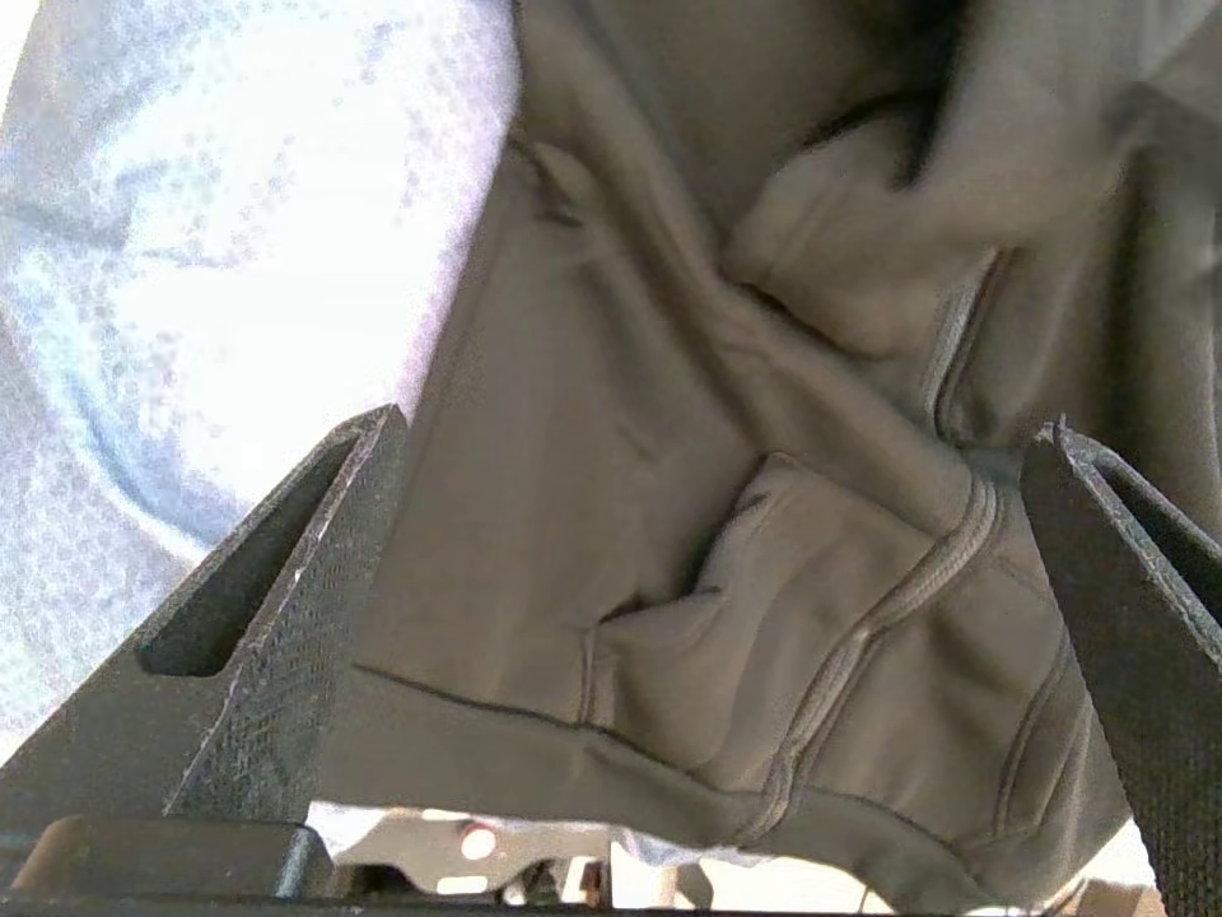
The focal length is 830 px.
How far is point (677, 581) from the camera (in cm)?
35.3
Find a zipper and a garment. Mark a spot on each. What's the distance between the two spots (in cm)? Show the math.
Zipper: pixel (962, 543), depth ≈ 37.5 cm
Garment: pixel (714, 645), depth ≈ 35.0 cm
Offset in the image plane ≈ 12.2 cm
Depth offset = 37.5 - 35.0 = 2.5 cm
Distance = sqrt(offset in the image plane^2 + depth offset^2) = sqrt(12.2^2 + 2.5^2) = 12.5 cm
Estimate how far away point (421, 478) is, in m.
0.303
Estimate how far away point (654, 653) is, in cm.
34.6
